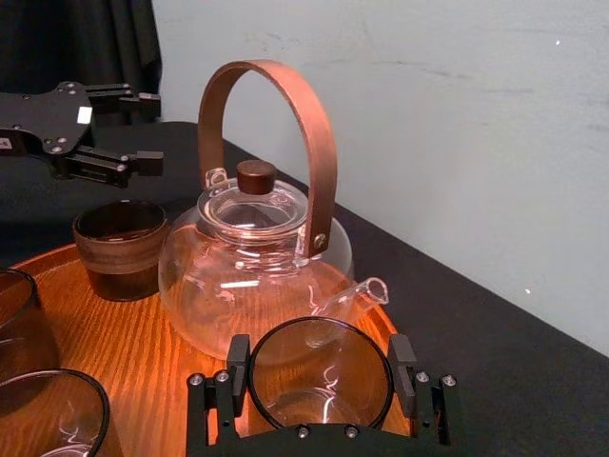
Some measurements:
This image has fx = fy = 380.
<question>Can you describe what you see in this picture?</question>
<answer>A clear teapot and several cups stand on an orange-brown tray on a dark surface, with one glass between the gripper's fingers at the bottom and another black robot gripper at the left.</answer>
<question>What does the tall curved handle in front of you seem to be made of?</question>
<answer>It seems to be made of wood.</answer>
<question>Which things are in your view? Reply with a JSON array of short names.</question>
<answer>["clear teapot", "glass between the gripper fingers", "two glasses at the lower left", "dark brown cup", "orange-brown tray", "black robot gripper at the left", "black gripper fingers at the bottom", "dark table surface", "pale wall", "black curtain"]</answer>
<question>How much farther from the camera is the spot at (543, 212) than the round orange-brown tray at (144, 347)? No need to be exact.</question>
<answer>About 5 centimetres</answer>
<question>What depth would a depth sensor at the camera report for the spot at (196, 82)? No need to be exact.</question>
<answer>About 77 centimetres</answer>
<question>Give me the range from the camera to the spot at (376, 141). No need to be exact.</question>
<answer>About 44 centimetres</answer>
